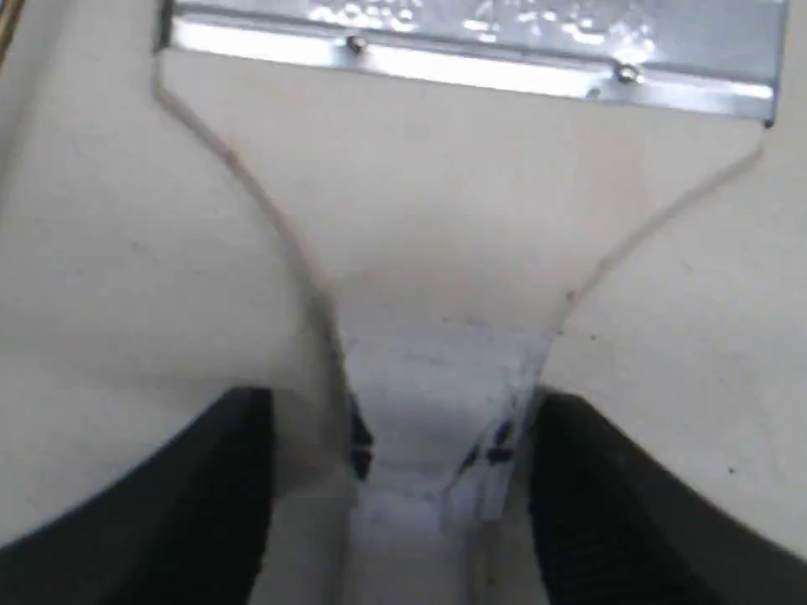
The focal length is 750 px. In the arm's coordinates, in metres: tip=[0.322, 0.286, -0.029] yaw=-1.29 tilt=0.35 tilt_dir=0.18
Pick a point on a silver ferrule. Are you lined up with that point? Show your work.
Silver ferrule: at (472, 42)
Where the gripper would land: (402, 449)
Gap right in the image: about 0.009 m
Gap up in the image: about 0.065 m
Image right, in the arm's axes = (cos(yaw), sin(yaw)) = (cos(-1.29), sin(-1.29)) = (0.277, -0.961)
Image up, in the arm's axes = (-sin(yaw), cos(yaw)) = (0.961, 0.277)
Move = gap right * image right + gap up * image up = 0.009 * (0.277, -0.961) + 0.065 * (0.961, 0.277) = (0.065, 0.009) m
Target = tip + move = (0.322, 0.286) + (0.065, 0.009) = (0.387, 0.295) m
Length of the move = sqrt(0.065^2 + 0.009^2) = 0.066 m
Lined up (within 0.02 m)? 0.066 >= 0.02, so no
